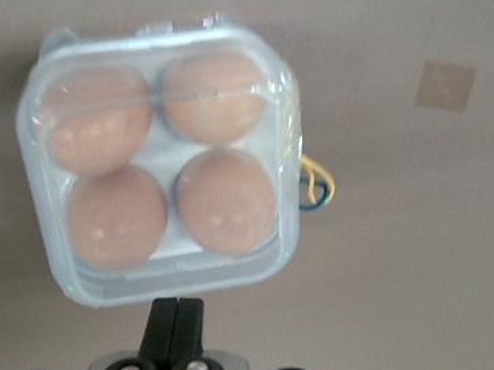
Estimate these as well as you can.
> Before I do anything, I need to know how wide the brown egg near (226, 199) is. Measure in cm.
Roughly 4.1 centimetres.
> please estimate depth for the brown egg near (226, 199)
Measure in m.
The camera is 0.212 metres from the brown egg near (226, 199).
